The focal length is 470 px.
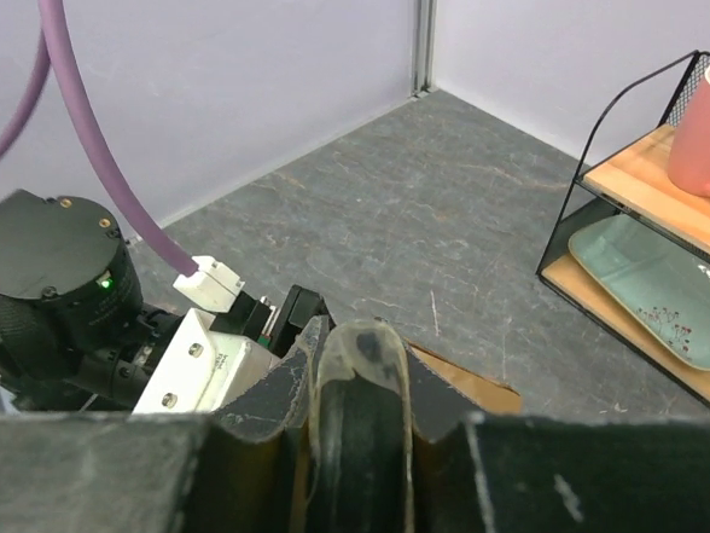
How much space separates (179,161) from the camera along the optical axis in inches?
29.50

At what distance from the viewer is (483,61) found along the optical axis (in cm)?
84.2

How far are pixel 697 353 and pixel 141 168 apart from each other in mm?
762

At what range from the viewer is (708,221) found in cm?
42.9

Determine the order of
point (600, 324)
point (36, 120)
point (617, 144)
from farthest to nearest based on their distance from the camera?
1. point (617, 144)
2. point (36, 120)
3. point (600, 324)

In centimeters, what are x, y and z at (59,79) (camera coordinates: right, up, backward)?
(-9.4, 6.0, -14.9)

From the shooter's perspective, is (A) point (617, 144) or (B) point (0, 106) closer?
(B) point (0, 106)

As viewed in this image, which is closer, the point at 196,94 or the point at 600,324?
the point at 600,324

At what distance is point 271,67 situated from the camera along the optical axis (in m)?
0.756

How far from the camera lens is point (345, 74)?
2.817 feet

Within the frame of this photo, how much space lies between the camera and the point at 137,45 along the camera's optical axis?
0.612 metres

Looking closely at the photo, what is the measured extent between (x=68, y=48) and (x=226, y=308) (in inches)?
3.97

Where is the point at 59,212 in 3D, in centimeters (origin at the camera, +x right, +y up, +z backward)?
(-13.4, 2.5, -21.4)

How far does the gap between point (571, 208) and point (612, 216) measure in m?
0.073

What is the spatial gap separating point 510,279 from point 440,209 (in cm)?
15.7

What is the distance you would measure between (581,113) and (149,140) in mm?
671

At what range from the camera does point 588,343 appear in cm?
54.0

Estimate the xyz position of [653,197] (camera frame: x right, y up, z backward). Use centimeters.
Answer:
(29.2, 6.7, -45.4)

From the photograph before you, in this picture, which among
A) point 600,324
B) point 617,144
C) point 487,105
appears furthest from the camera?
point 487,105

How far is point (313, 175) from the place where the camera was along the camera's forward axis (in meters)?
0.771

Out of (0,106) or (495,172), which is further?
(495,172)

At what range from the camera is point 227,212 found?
72.3cm

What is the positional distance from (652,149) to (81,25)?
26.50 inches
